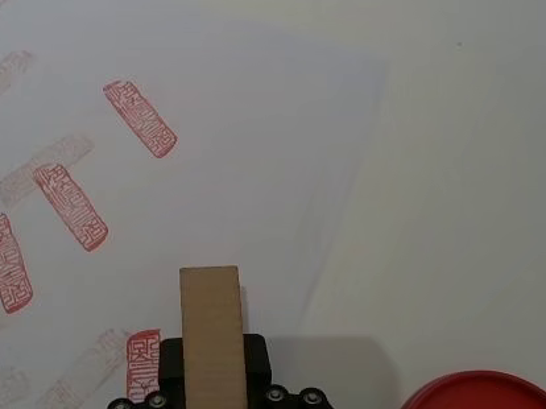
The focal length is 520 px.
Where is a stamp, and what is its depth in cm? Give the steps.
Location: (61, 189)
Edge pixels: (59, 213), (84, 195)
Apparent span = sqrt((84 - 59)**2 + (213 - 195)**2) = 31 px
Real span ~ 1.2 cm
Distance = focal length * real span / apparent span = 520 * 1.2 / 31 = 20.1 cm
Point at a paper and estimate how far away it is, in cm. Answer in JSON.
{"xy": [63, 136], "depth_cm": 20.7}
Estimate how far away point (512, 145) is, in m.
0.200
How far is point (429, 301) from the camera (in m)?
0.184
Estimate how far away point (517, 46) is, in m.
0.211
